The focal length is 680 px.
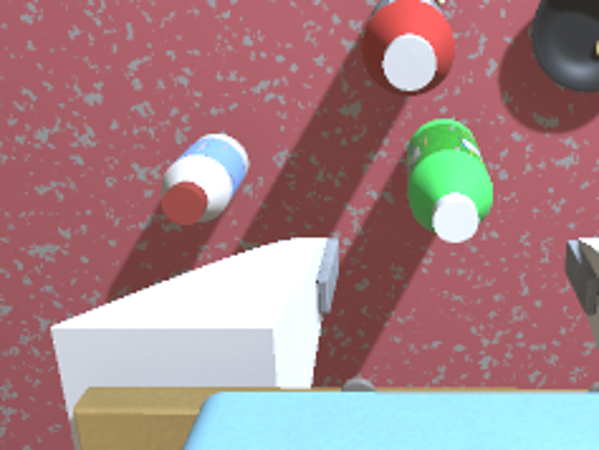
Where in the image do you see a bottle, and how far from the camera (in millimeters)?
[408,51], 375 millimeters

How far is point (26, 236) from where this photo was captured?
2.178 ft

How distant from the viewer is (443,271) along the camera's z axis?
62.2 centimetres

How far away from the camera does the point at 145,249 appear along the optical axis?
0.653 metres

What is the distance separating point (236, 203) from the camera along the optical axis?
2.044ft

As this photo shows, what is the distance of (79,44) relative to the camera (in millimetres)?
586

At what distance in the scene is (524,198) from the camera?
0.583 m

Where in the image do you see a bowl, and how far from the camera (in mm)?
(590, 18), 513 mm

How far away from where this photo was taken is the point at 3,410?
74.6cm
